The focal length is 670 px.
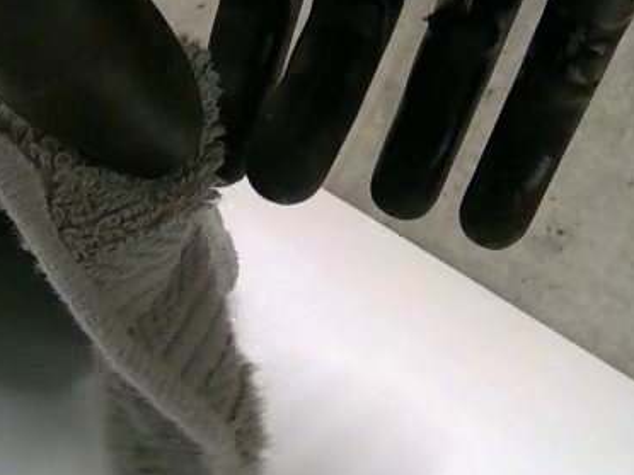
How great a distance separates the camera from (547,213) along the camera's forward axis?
59.0cm

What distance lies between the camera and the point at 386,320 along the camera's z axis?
48.0 centimetres

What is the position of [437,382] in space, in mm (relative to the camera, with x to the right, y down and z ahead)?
(78, 95, 441)

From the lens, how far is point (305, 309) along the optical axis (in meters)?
0.45

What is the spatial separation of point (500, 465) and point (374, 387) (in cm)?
8.6

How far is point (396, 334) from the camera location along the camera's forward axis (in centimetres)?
46.9

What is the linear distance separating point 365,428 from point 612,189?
12.73 inches

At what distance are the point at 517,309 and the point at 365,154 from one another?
201 millimetres

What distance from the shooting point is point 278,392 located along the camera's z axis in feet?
1.21

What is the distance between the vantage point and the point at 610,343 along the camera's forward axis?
0.58m

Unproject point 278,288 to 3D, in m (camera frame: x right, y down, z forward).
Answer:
(-0.026, 0.034, 0.449)

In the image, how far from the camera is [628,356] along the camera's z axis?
22.82 inches

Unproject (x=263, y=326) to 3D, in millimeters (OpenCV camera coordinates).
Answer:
(-33, 54, 406)

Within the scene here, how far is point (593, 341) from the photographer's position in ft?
1.93

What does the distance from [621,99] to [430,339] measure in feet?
0.84

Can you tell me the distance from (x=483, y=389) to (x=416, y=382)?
5.8 centimetres

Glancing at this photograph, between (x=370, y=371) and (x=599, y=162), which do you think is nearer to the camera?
(x=370, y=371)

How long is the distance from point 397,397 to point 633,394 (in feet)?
0.84

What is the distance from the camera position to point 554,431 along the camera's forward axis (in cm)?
45.0
